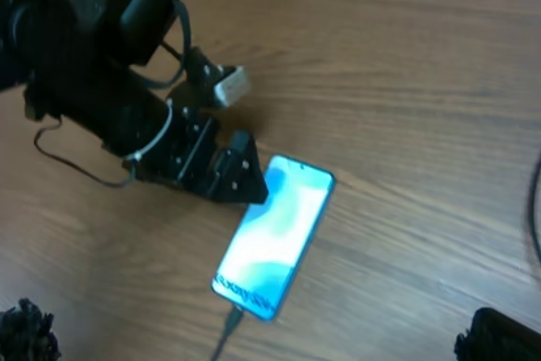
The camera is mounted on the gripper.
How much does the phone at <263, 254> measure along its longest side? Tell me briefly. It's about 156 mm long.
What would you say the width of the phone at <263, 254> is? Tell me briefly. It measures about 73 mm.
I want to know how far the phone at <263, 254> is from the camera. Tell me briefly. I'd estimate 422 mm.
